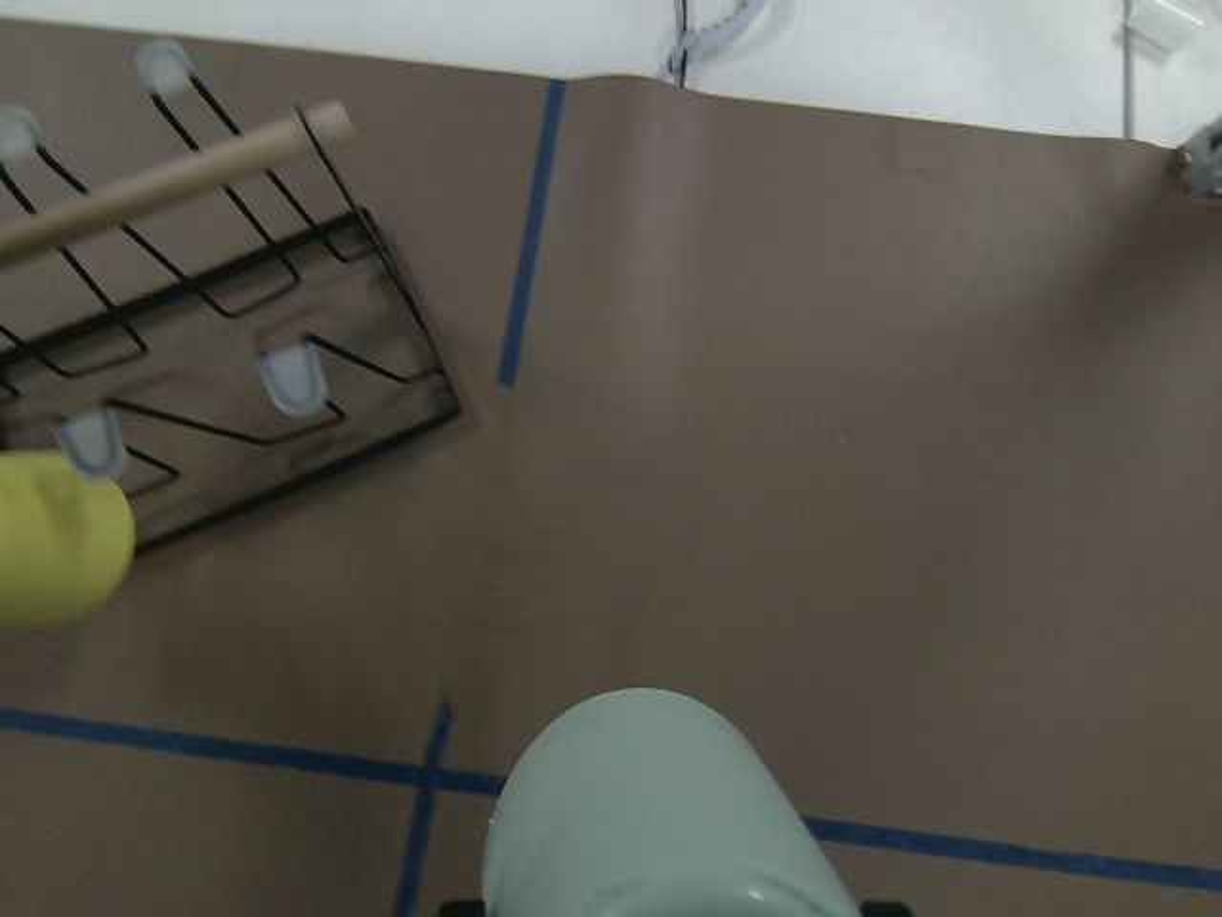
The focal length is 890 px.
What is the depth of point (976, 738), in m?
0.446
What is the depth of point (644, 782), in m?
0.159
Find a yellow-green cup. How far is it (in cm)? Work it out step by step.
Pixel: (65, 524)
Opposite edges: (67, 461), (67, 619)
Size in pixels = 619 - 461 = 158 px
Actual size ≈ 6.2 cm
Depth = focal length * actual size / size in pixels = 890 * 6.2 / 158 = 34.9 cm
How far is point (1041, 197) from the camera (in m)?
0.512
